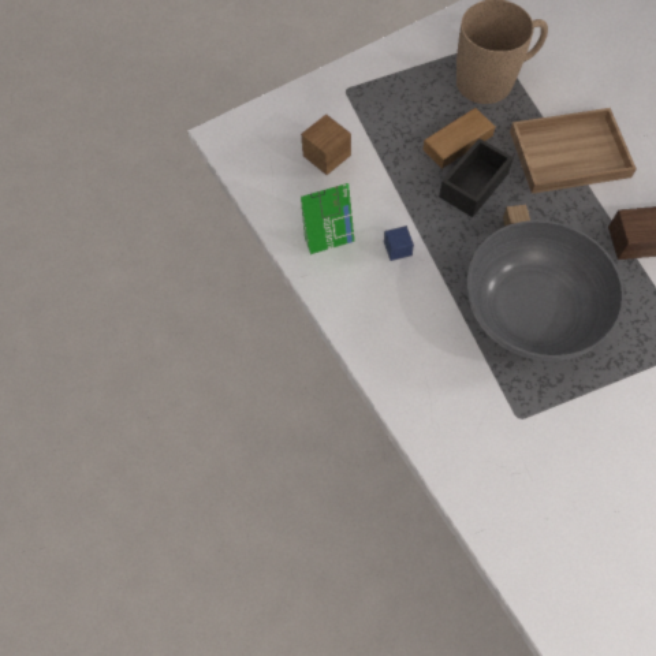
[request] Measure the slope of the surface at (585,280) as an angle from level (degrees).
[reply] approximately 45 degrees
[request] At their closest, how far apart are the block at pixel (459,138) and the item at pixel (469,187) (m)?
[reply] approximately 0.01 metres
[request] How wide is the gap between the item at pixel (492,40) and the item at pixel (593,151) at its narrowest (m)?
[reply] approximately 0.05 metres
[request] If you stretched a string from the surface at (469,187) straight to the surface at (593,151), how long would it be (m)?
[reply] approximately 0.19 metres
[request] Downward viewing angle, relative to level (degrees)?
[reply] approximately 65 degrees
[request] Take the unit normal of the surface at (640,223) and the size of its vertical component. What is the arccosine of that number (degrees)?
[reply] approximately 0 degrees
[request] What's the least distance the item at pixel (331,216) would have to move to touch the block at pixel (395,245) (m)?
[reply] approximately 0.04 metres
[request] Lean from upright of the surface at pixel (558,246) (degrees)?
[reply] approximately 33 degrees
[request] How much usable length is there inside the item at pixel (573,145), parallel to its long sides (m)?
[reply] approximately 0.13 metres
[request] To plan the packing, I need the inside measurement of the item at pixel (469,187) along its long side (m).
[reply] approximately 0.08 metres
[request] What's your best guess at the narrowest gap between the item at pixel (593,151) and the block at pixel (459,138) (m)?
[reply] approximately 0.03 metres
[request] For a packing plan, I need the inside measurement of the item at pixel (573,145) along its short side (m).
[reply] approximately 0.10 metres
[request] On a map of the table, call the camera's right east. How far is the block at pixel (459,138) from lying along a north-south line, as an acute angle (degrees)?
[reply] approximately 56 degrees
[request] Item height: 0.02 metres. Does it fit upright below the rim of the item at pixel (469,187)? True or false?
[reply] true
